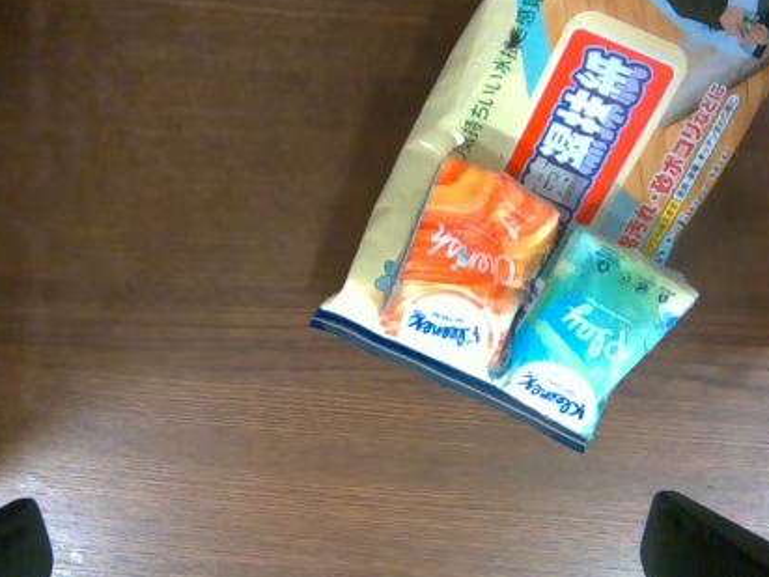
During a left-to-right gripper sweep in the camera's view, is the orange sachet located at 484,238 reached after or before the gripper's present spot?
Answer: after
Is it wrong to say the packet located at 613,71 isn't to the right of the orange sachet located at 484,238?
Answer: yes
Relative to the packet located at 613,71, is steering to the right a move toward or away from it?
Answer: toward
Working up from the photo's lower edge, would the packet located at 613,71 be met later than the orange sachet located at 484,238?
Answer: yes
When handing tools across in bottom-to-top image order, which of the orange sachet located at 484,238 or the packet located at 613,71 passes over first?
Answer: the orange sachet
